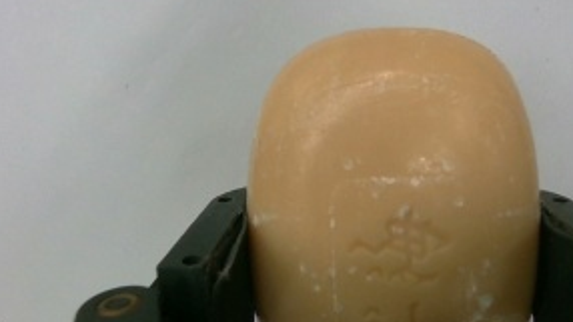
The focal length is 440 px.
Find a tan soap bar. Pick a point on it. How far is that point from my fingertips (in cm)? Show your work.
Where the fingertips would meet: pixel (389, 215), depth: about 11.4 cm
Tan soap bar: pixel (391, 201), depth: about 7.4 cm
Ahead = object depth - fingertip depth = 7.4 - 11.4 = -4.0 cm
Right of the fingertips: about -0.3 cm
Down from the fingertips: about -0.5 cm
Straight-line distance = sqrt(ahead^2 + right^2 + down^2) = sqrt((-4.0)^2 + (-0.3)^2 + (-0.5)^2) = 4.0 cm
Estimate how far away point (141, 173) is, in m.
0.17
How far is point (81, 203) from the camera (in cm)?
17.9
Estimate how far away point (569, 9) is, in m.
0.15
